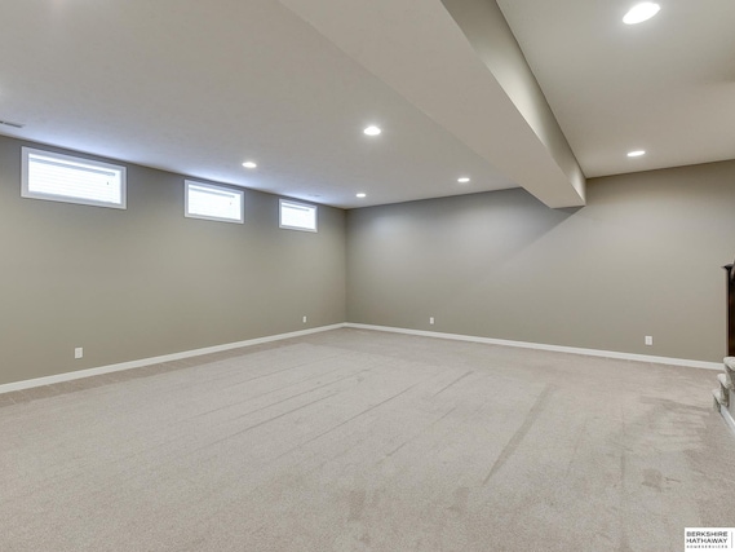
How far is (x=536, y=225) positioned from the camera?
5797 millimetres

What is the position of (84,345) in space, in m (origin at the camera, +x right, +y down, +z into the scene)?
(-3.30, 0.82, 4.20)

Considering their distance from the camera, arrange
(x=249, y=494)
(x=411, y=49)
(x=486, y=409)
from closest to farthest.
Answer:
1. (x=411, y=49)
2. (x=249, y=494)
3. (x=486, y=409)

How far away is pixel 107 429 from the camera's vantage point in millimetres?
2802

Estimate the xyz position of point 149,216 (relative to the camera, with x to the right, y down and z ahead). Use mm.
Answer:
(-2903, -787, 4796)

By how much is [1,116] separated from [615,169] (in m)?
6.78

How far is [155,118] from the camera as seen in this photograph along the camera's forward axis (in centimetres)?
319

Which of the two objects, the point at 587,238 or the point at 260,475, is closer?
the point at 260,475

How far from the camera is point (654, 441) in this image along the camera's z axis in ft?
8.62

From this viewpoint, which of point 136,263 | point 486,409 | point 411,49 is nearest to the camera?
point 411,49

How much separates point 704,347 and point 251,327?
21.0 ft

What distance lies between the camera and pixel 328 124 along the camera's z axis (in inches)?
131

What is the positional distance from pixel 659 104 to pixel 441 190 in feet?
11.2

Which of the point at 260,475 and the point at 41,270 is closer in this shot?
the point at 260,475

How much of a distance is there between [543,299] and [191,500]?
17.7 feet

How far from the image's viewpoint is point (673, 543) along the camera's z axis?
5.42 feet

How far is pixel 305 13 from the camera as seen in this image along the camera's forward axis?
133cm

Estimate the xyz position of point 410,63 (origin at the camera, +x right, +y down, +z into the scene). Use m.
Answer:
(0.20, -0.97, 1.67)

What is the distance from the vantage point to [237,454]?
7.99ft

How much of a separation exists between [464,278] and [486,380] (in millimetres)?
2723

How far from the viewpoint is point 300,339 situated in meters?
6.56

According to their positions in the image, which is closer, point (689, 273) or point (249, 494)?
point (249, 494)

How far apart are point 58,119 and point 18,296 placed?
1916mm
